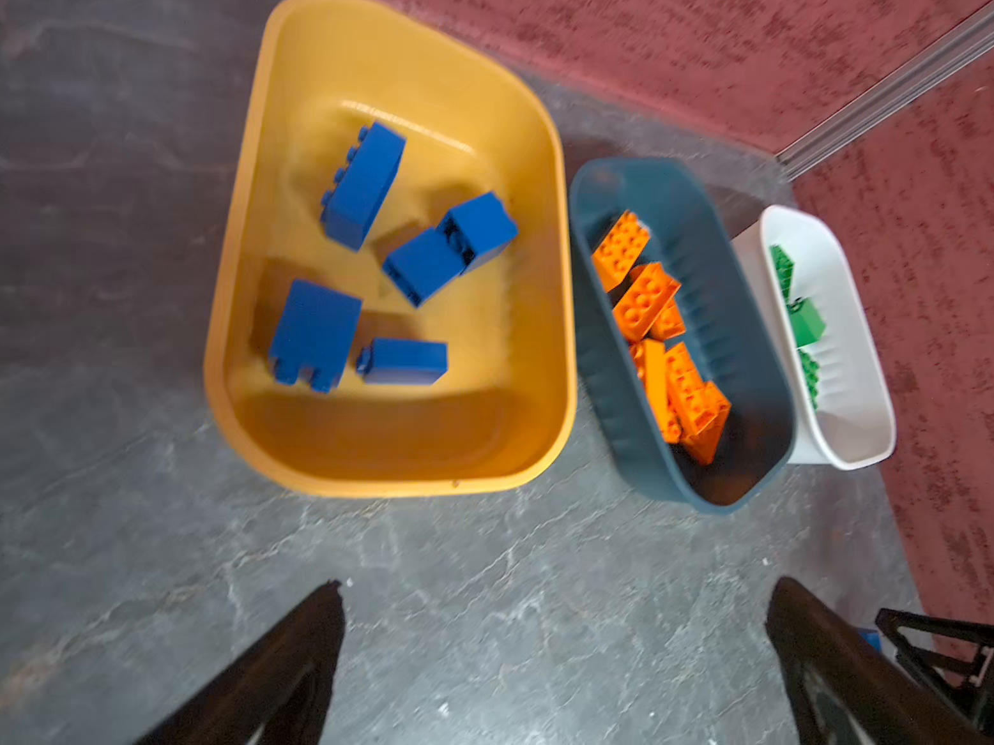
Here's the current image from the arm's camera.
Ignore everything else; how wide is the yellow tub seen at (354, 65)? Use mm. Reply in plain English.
Width-wise, the yellow tub seen at (354, 65) comes in at 164 millimetres.
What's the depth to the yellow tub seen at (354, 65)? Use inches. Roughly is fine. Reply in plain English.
In camera coordinates, the yellow tub seen at (354, 65) has a depth of 10 inches.
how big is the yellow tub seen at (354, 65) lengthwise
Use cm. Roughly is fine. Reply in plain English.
Measured end to end, the yellow tub seen at (354, 65) is approximately 25 centimetres.
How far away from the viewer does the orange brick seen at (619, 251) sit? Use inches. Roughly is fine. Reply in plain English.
The distance between the lens and the orange brick seen at (619, 251) is 14 inches.
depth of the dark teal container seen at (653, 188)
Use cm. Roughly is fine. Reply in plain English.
From the lens, the dark teal container seen at (653, 188) is about 37 centimetres away.
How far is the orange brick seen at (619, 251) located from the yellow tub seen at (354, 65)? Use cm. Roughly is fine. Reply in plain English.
The distance separating the orange brick seen at (619, 251) and the yellow tub seen at (354, 65) is roughly 21 centimetres.
